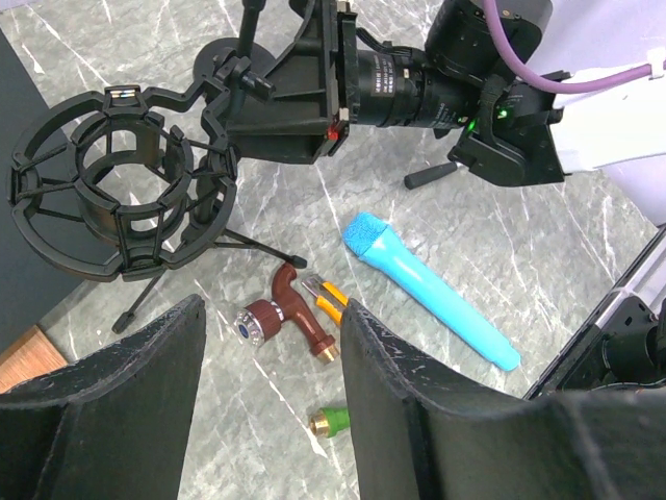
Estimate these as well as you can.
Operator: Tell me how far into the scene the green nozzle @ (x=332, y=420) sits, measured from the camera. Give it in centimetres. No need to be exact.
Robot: About 41 cm.
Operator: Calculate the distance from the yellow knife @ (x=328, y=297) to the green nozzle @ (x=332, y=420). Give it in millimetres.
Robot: ~121 mm
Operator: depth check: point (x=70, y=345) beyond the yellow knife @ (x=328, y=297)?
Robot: no
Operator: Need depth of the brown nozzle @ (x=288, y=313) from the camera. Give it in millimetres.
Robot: Roughly 438 mm from the viewpoint.
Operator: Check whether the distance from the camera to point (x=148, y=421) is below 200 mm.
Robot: yes
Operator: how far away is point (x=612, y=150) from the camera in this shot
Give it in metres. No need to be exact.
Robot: Close to 0.33 m.
